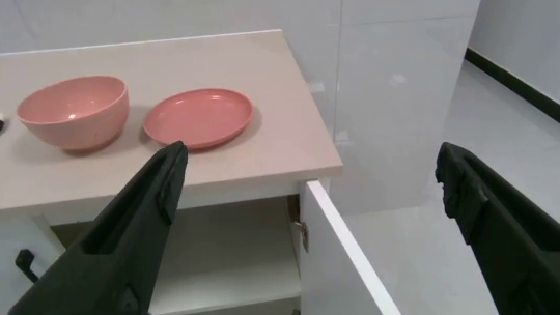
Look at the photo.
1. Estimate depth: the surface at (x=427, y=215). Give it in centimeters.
Roughly 126.9cm from the viewpoint.
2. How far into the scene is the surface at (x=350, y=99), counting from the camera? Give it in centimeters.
108.3cm.
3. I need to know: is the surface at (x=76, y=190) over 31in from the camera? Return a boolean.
False
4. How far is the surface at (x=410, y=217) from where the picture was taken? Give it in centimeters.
Depth: 126.9cm.
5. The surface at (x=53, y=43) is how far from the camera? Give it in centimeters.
Estimated at 87.0cm.
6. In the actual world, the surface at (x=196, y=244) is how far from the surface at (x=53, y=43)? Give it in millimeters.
It's about 631mm.
